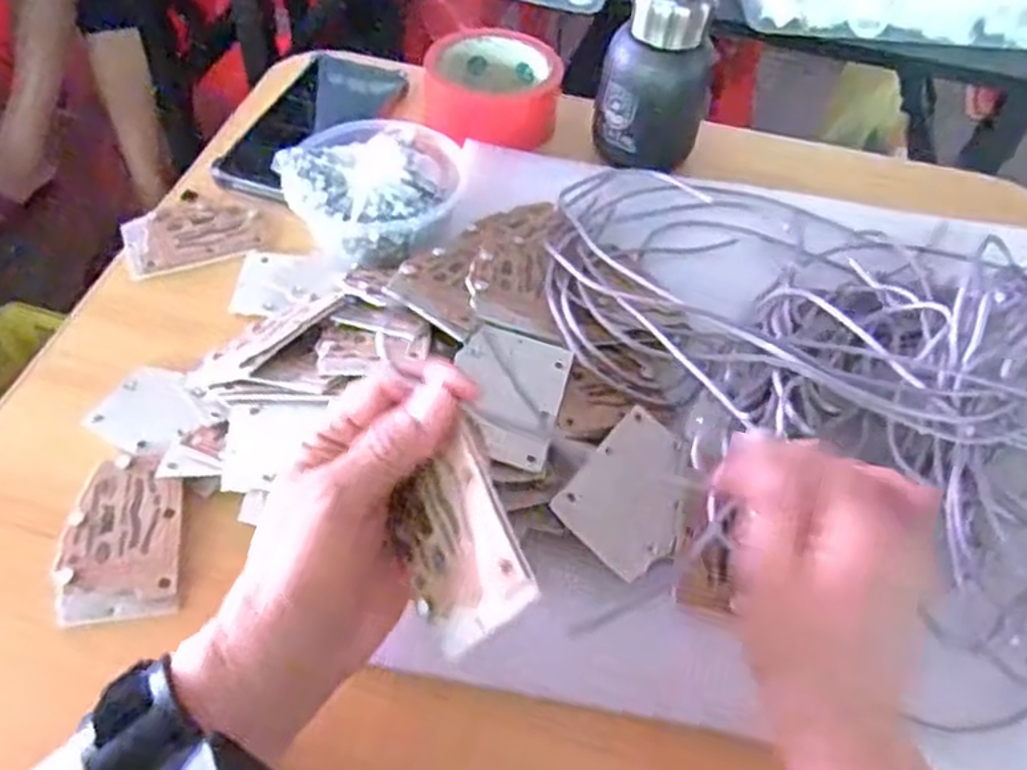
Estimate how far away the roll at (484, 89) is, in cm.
63.6
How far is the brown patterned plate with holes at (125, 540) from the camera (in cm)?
40.4
